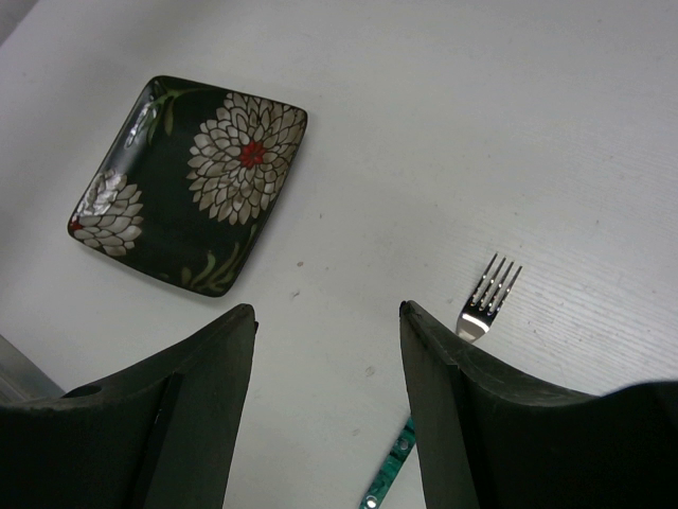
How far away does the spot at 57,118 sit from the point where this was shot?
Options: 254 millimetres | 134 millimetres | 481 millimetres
481 millimetres
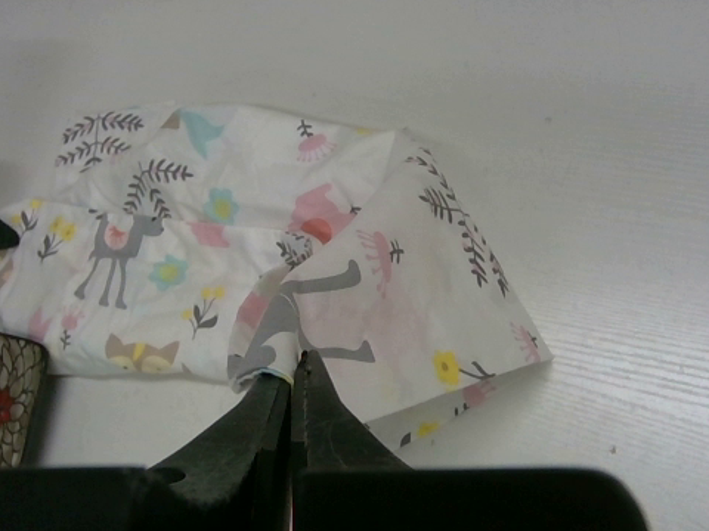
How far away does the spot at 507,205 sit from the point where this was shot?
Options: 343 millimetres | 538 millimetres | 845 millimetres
343 millimetres
